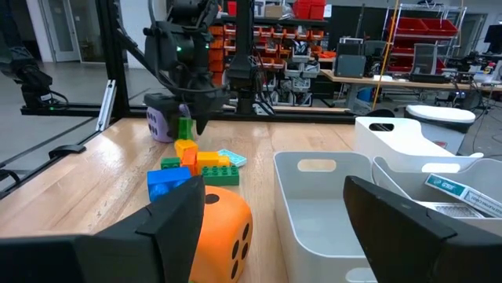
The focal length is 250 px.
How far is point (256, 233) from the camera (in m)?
0.32
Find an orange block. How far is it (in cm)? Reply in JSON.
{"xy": [223, 244], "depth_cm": 21.5}
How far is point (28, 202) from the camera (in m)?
0.36
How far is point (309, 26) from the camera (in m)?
2.16
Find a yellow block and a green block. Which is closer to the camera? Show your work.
Yellow block: at (183, 145), depth ≈ 47.0 cm
Green block: at (220, 176), depth ≈ 41.7 cm
Depths: 41.7 < 47.0
Closer: green block
